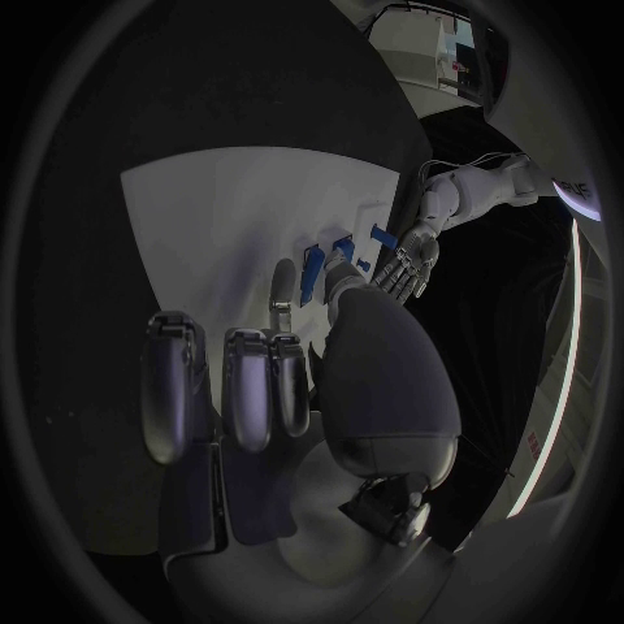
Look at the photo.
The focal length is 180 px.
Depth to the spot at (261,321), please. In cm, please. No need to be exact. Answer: Depth: 17 centimetres.
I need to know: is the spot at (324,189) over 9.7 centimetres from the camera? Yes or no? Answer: Yes
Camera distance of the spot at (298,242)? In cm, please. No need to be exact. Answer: 16 centimetres.
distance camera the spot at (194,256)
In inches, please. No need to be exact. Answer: Depth: 4 inches.
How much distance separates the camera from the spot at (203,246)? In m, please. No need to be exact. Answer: Close to 0.09 metres.
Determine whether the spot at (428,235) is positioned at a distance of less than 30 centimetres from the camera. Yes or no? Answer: No
